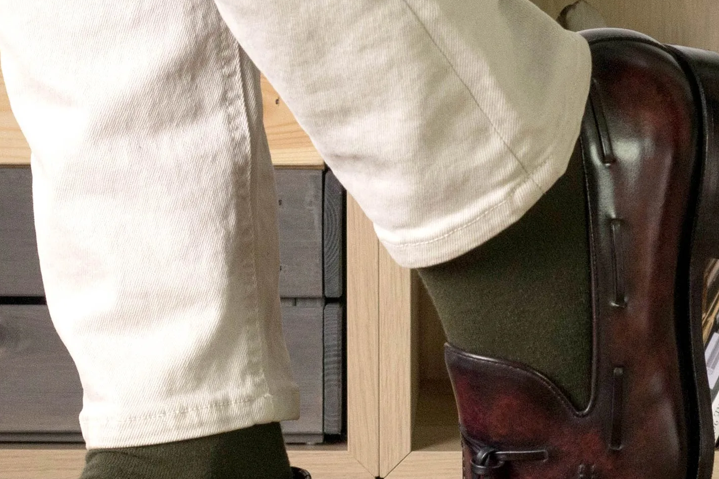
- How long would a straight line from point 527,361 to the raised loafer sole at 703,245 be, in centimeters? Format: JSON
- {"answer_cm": 8.7}
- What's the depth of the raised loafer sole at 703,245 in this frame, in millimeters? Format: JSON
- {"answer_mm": 947}
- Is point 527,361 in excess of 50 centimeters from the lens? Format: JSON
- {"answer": true}
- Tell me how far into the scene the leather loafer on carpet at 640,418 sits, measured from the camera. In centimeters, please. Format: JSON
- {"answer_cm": 94.4}
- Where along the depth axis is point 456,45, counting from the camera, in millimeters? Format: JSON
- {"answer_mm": 853}
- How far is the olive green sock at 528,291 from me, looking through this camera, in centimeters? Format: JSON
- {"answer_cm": 94.2}
